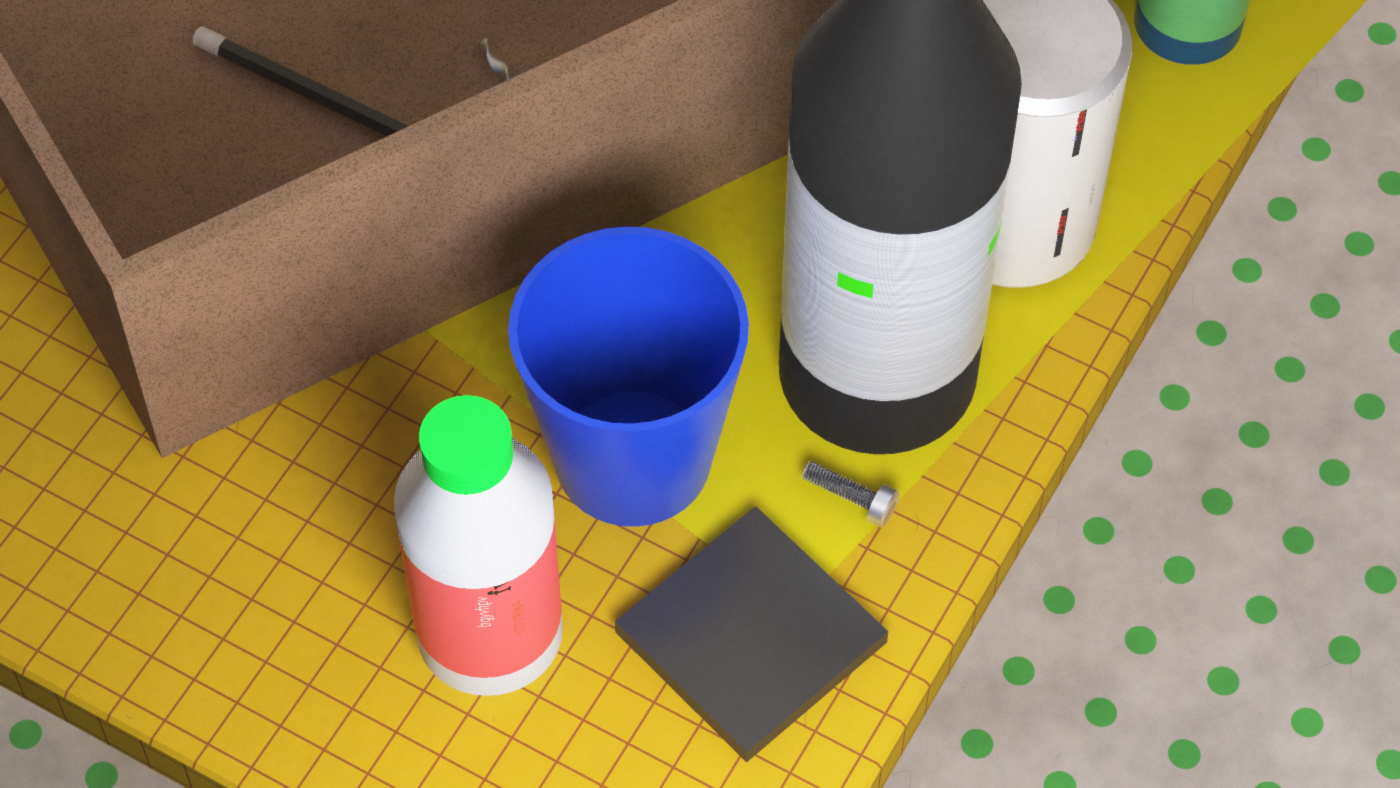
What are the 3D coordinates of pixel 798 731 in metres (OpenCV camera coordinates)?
(0.035, 0.121, 1.126)

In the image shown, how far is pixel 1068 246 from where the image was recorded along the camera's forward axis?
3.940 ft

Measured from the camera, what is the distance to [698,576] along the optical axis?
1.147 meters

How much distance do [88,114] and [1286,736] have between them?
0.946 meters

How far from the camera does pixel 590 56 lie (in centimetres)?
112.8

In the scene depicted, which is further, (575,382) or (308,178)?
(575,382)

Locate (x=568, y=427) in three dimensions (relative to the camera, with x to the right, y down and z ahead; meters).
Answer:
(-0.046, 0.012, 1.093)

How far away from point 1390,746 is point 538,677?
917mm

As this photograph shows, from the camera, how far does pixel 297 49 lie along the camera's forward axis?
127.5 cm

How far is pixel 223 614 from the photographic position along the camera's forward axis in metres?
1.149

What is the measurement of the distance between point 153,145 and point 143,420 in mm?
130

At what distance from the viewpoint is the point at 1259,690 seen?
6.335 feet

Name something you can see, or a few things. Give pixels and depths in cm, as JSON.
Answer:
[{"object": "bolt", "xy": [855, 492], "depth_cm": 116.3}, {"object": "bottle", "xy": [479, 550], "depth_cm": 104.4}]

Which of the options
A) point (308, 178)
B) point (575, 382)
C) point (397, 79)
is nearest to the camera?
point (308, 178)

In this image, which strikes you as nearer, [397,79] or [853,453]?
[853,453]

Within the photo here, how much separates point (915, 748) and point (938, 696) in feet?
0.124

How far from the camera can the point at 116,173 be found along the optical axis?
1244 mm

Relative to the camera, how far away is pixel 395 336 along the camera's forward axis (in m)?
1.202
